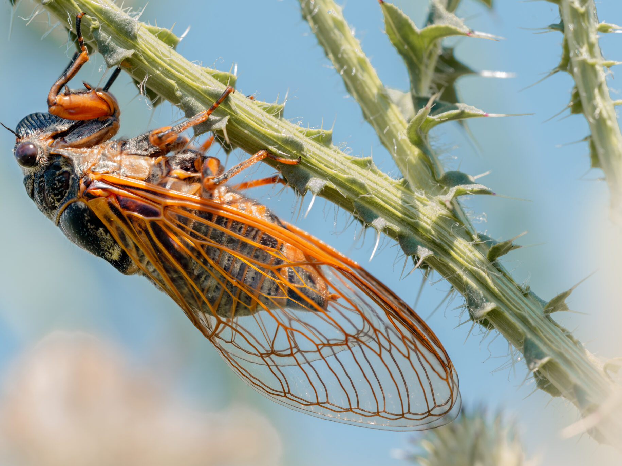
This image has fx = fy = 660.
[request] How far is the cicada from where the picture was taken? [centimetres]
[reply] It's 3.8 cm away.
[request] how far away is the point at <495, 265> from the camera in this shot
[centimetres]
[reply] The depth is 3.3 cm.
[request] Give the depth of the point at <261, 228> relative to the camera. [centimetres]
[reply] Somewhere near 3.7 cm.
[request] How far is the point at <193, 201> from me, looking through this camera? [centimetres]
[reply] Approximately 3.8 cm.
[request] What distance separates the point at <165, 168> from the camera? [centimetres]
[reply] I'd estimate 4.0 cm.
[request] Compute the norm of the vector from the cicada at pixel <235, 264> to the point at <165, 168>. [centimetres]
[reply] The distance is about 0.7 cm.
[request] Find the real distance, not the image one, between the point at <193, 201> and the point at <495, 265>. [centimetres]
[reply] I'd say 1.7 cm.
